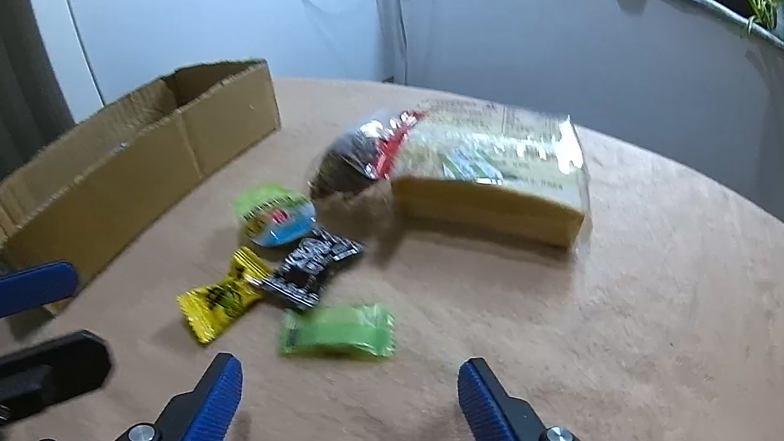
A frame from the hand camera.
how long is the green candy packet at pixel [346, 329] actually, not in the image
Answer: 48 mm
